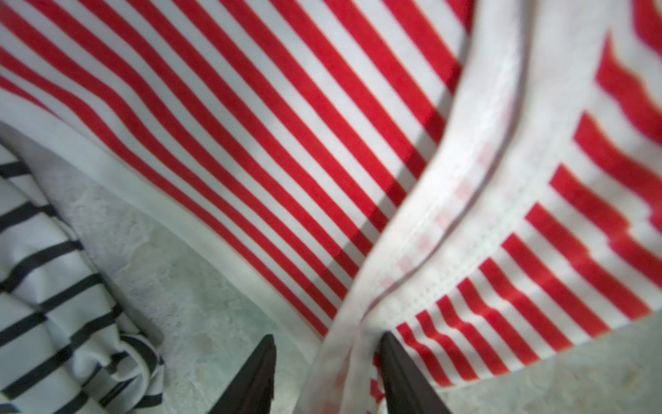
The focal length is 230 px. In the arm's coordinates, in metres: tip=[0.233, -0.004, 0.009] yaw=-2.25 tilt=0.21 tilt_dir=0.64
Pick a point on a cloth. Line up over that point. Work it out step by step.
Cloth: pixel (79, 361)
Spot straight below the gripper: (327, 341)
Gap right in the image ~ -0.106 m
Gap up in the image ~ -0.012 m
Image right, in the arm's axes = (cos(yaw), sin(yaw)) = (cos(-2.25), sin(-2.25)) = (-0.628, -0.778)
Image up, in the arm's axes = (-sin(yaw), cos(yaw)) = (0.778, -0.628)
Move = gap right * image right + gap up * image up = -0.106 * (-0.628, -0.778) + (-0.012) * (0.778, -0.628) = (0.057, 0.090) m
Target = tip + move = (0.233, -0.004) + (0.057, 0.090) = (0.290, 0.086) m
Distance to move = sqrt(0.057**2 + 0.090**2) = 0.107 m
Lined up already (within 0.02 m)? 0.107 >= 0.02, so no
